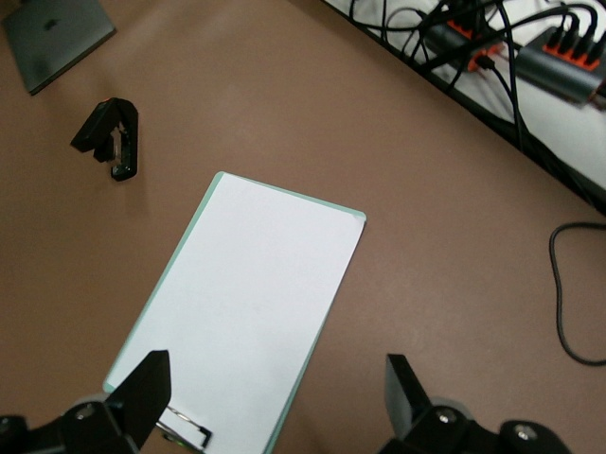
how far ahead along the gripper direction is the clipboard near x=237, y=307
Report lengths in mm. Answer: About 256 mm.
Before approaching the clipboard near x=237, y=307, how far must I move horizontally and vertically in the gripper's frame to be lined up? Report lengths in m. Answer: Left by 0.066 m, then down by 0.062 m.
